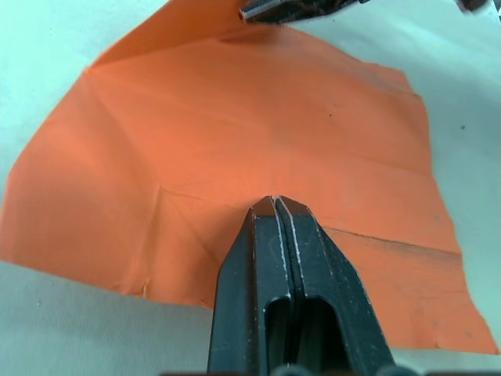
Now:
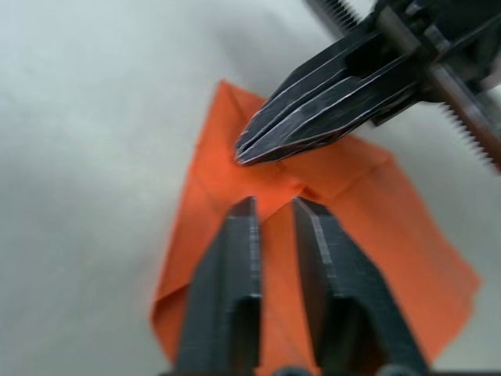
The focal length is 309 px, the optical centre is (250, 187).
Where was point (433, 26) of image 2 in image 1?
out of view
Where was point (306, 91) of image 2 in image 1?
out of view
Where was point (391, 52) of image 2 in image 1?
out of view
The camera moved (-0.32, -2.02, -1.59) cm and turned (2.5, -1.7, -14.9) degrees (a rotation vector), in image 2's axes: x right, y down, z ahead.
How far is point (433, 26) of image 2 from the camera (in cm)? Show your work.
In image 1: out of view, so can't triangulate
Depth by eye ≈ 9.6 cm
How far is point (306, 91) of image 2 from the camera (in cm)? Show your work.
In image 1: out of view, so can't triangulate
Depth by eye ≈ 11.1 cm
